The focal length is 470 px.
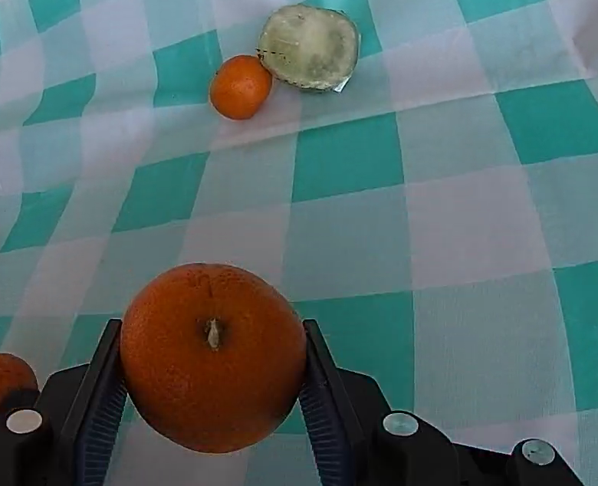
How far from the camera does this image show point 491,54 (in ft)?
0.814

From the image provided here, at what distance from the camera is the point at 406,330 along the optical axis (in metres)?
0.173

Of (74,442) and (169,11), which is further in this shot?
(169,11)

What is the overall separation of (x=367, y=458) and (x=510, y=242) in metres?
0.131

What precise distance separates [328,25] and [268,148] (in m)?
0.087

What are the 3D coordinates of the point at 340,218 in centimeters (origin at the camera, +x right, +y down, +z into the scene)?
(1.9, -1.1, 21.8)

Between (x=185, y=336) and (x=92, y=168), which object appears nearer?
(x=185, y=336)

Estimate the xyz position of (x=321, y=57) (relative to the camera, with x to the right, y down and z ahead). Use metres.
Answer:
(0.016, -0.109, 0.267)

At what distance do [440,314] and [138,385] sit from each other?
0.117 m

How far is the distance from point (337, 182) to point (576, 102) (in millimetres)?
138

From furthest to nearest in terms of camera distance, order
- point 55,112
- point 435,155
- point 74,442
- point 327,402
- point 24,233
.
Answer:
point 55,112
point 24,233
point 435,155
point 327,402
point 74,442

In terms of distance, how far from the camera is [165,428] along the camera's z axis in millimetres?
95

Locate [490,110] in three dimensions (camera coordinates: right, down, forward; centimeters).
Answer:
(10.3, -6.7, 22.8)

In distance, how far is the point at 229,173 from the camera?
0.866 ft

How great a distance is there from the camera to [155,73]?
0.340 meters

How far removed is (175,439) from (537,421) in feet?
0.377

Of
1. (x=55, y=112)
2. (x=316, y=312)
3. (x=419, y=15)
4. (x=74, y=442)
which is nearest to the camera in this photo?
(x=74, y=442)

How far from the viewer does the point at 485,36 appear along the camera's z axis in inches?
9.90

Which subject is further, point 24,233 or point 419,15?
point 24,233

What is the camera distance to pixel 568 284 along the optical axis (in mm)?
160

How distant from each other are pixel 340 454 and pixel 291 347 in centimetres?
2.8

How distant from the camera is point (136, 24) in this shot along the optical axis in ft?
1.097

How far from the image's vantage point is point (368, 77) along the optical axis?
277 millimetres
